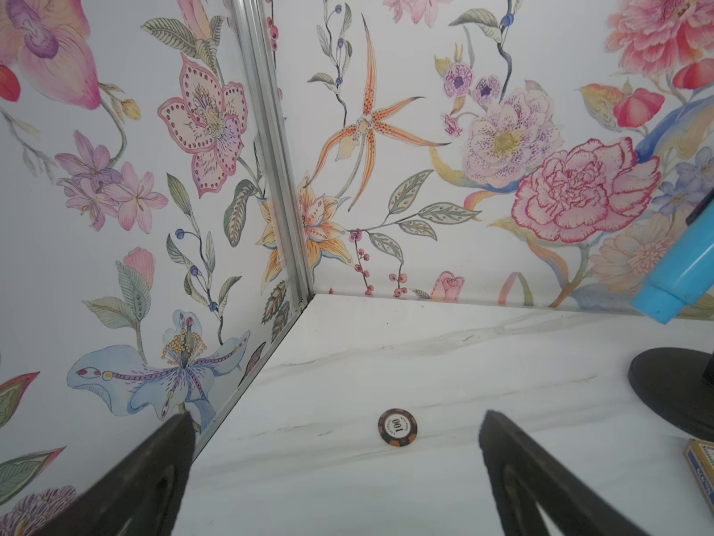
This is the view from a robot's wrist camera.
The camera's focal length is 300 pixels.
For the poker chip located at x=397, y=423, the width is 4 cm.
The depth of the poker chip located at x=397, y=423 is 32 cm.
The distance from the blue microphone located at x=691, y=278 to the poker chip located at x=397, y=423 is 27 cm.
